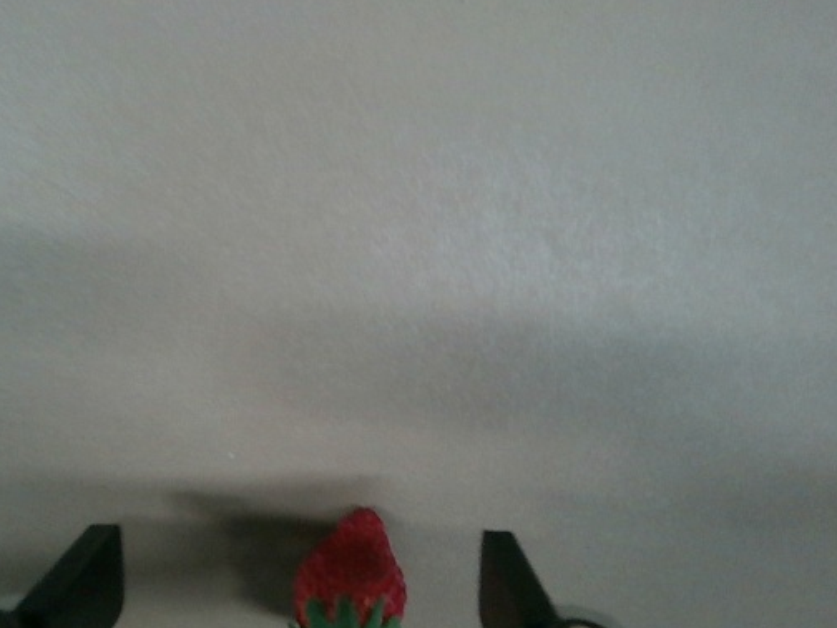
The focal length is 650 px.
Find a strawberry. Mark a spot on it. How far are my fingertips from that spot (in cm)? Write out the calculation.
Where the fingertips would meet: pixel (301, 569), depth ≈ 16.4 cm
Strawberry: pixel (349, 593), depth ≈ 16.0 cm
Forward = object depth − fingertip depth = 16.0 − 16.4 = -0.4 cm
Right of the fingertips ≈ 1.2 cm
Down from the fingertips ≈ 0.5 cm
Total distance = √(forward² + right² + down²) = √((-0.4)² + 1.2² + 0.5²) = 1.4 cm
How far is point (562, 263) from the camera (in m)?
0.19
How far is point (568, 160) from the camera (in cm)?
18.5
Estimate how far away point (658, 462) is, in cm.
20.0
